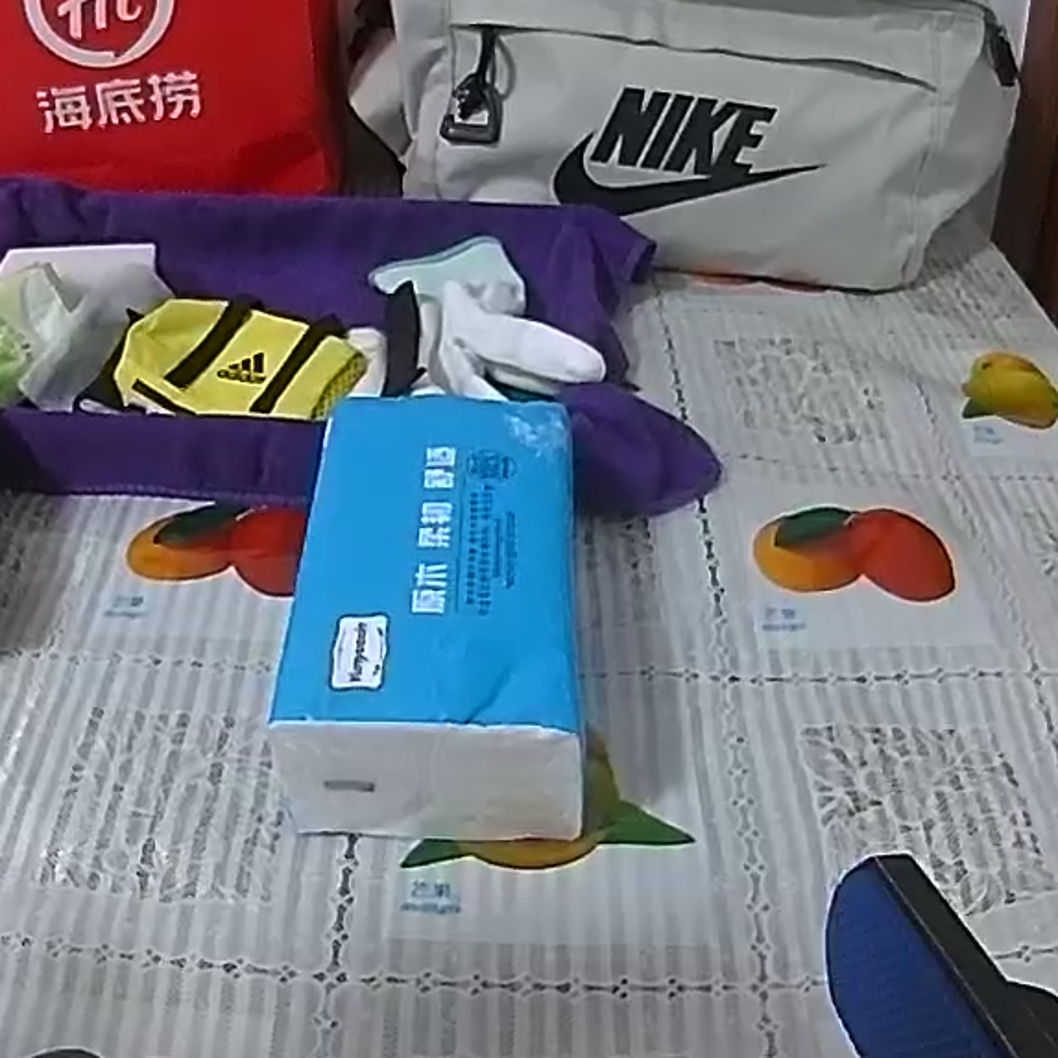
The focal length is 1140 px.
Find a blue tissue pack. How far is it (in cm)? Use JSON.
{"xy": [432, 685], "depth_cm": 31.5}
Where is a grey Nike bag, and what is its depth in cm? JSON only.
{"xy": [791, 109], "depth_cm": 53.6}
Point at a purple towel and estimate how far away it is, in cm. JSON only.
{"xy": [277, 252], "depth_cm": 60.9}
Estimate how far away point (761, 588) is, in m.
0.414
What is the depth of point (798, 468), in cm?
46.6
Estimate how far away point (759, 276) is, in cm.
59.2
